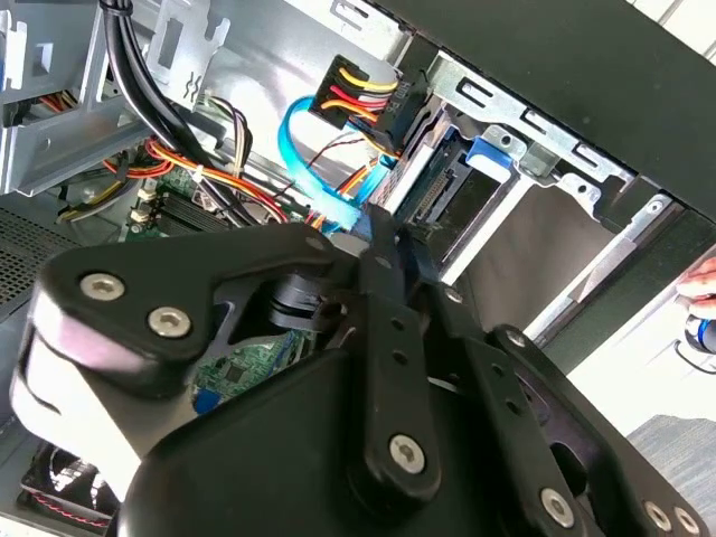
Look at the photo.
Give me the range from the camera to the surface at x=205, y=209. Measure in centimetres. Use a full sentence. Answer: By my estimate, the surface at x=205, y=209 is 32.9 cm from the camera.
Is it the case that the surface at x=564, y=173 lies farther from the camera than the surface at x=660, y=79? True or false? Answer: true
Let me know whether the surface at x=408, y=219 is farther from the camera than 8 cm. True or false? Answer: true
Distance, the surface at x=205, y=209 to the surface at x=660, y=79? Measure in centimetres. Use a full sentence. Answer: Going straight from the surface at x=205, y=209 to the surface at x=660, y=79 covers 28.4 cm.
